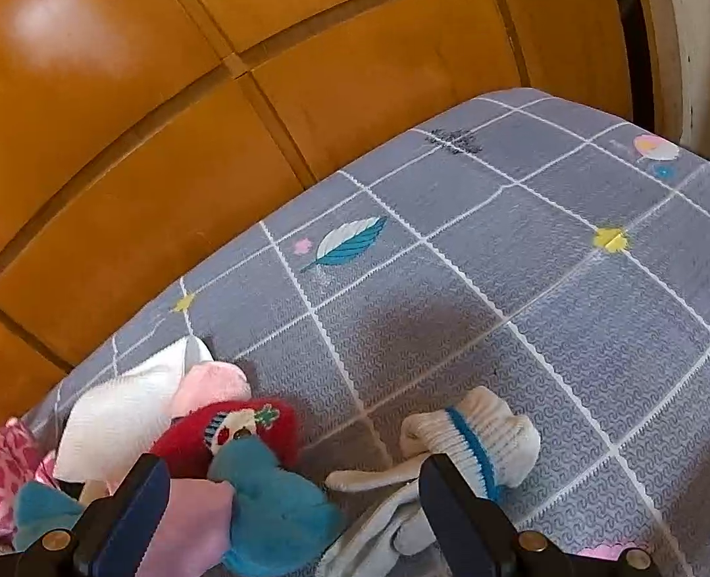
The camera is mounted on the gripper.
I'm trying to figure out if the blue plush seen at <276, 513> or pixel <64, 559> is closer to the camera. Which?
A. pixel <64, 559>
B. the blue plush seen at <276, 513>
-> A
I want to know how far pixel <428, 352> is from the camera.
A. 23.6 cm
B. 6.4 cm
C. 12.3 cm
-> A
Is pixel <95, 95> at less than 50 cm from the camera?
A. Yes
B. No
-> A
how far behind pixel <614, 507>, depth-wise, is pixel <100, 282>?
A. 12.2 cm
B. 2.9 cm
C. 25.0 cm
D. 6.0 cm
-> C
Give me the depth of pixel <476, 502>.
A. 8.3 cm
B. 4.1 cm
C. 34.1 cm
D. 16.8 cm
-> A
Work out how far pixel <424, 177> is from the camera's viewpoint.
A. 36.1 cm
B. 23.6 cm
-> A
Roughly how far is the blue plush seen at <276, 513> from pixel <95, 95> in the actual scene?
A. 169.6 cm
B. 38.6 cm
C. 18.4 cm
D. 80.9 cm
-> B
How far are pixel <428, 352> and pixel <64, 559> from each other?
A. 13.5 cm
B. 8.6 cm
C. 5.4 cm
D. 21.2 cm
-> D
